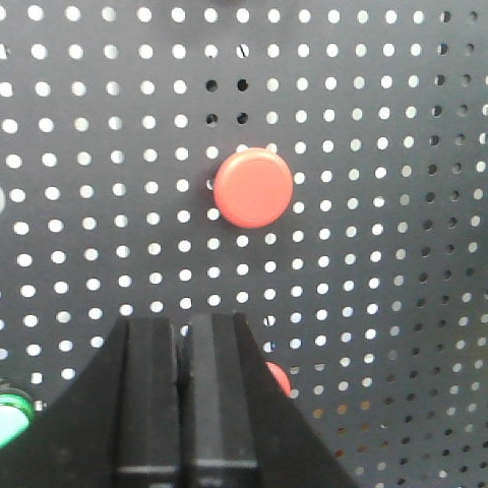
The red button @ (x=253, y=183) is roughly 3.9 cm across.
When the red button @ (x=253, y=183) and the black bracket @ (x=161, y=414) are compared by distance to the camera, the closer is the black bracket.
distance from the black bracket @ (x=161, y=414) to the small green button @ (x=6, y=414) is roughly 19.8 cm
